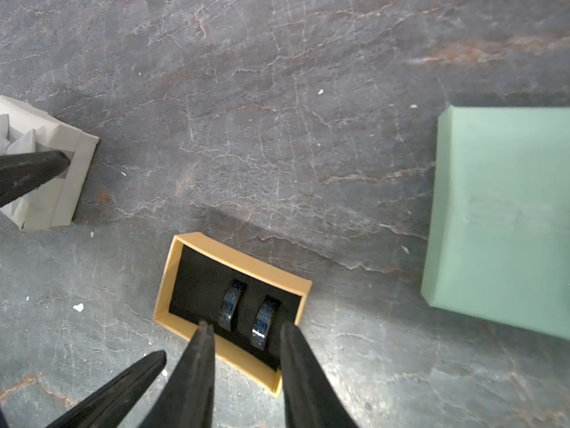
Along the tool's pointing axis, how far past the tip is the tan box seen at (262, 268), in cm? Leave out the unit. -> 5.0
